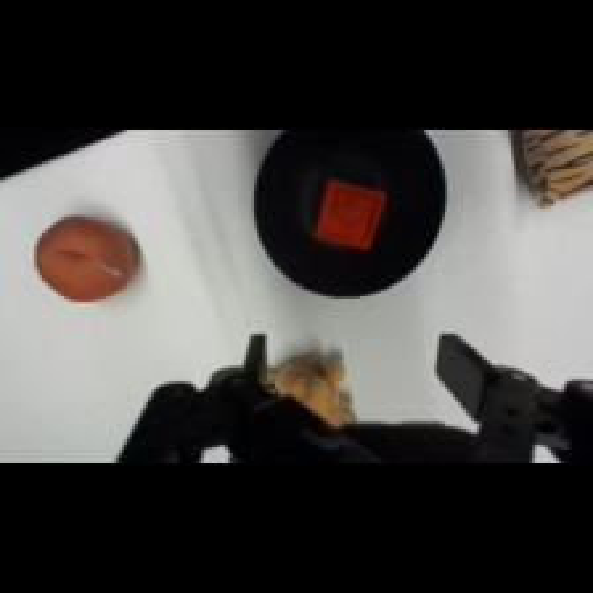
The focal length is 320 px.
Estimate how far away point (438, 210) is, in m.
0.300
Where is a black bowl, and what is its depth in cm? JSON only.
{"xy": [292, 181], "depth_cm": 34.2}
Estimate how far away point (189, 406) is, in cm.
9.6
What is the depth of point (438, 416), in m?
0.423
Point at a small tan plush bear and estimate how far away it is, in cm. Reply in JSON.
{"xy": [313, 385], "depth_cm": 34.9}
